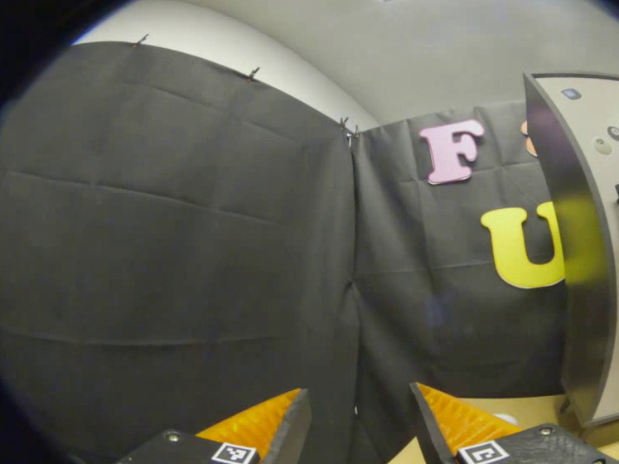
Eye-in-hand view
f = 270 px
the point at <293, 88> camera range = 154.3 centimeters
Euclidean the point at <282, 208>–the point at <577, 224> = 79.9 centimeters
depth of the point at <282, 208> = 85.3 centimeters
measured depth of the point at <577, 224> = 30.4 centimeters
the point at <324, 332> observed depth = 81.1 centimeters
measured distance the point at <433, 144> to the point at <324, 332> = 92.7 centimeters
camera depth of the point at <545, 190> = 61.8 centimeters
